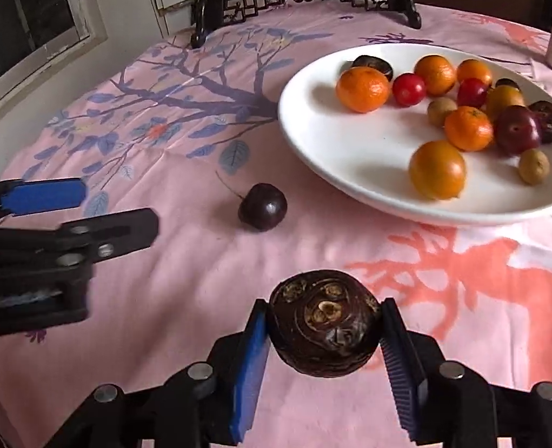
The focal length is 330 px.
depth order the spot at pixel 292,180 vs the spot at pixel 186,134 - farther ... the spot at pixel 186,134
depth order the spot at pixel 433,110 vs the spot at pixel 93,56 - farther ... the spot at pixel 93,56
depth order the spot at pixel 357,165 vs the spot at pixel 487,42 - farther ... the spot at pixel 487,42
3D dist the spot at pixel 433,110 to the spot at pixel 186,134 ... 22.2 centimeters
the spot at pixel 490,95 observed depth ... 22.6 centimeters
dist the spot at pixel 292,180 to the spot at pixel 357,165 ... 4.7 centimeters
